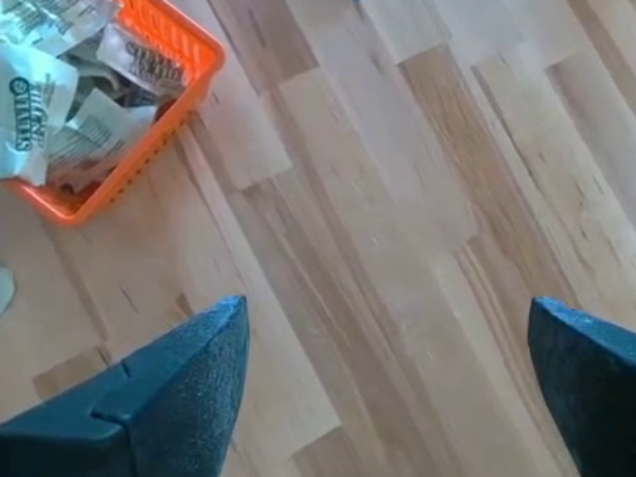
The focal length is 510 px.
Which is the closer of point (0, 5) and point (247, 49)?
point (0, 5)

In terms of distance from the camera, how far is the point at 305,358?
289mm

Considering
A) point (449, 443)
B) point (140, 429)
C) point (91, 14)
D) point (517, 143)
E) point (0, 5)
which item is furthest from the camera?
point (517, 143)

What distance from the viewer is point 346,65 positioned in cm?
31.5

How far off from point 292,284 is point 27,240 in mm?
145

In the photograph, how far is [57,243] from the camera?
28.5 cm

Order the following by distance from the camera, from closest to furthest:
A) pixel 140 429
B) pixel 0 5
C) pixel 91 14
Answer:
pixel 140 429
pixel 0 5
pixel 91 14

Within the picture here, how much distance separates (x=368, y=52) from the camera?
0.32 metres

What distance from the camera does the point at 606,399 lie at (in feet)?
0.26

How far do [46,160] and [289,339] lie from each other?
5.99 inches

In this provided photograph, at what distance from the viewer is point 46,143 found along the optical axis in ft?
0.80

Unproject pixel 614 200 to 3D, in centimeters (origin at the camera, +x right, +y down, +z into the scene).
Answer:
(19.3, -2.5, 32.0)

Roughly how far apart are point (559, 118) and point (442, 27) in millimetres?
97

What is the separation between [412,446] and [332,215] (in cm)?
13.9

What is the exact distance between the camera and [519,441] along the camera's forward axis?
11.54 inches

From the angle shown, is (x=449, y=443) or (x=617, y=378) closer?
(x=617, y=378)

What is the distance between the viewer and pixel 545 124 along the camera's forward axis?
0.32 meters

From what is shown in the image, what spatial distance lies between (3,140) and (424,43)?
241 mm

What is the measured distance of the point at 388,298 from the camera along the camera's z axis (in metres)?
0.30

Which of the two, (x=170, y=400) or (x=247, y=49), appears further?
(x=247, y=49)

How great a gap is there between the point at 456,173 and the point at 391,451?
0.17m

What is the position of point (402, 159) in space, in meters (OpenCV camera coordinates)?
(0.052, -0.049, 0.310)

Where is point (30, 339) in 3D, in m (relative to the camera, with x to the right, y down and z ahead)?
(-0.151, 0.053, 0.277)
